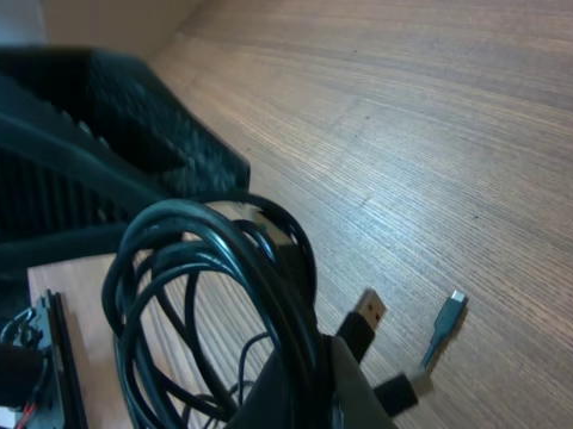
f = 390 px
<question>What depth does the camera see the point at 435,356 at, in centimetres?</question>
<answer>About 25.3 centimetres.</answer>
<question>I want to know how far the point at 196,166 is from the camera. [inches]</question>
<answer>I'd say 5.7 inches.</answer>
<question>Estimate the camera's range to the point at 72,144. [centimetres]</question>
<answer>Depth: 10.8 centimetres.</answer>
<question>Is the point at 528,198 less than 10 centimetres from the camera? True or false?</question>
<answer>False</answer>
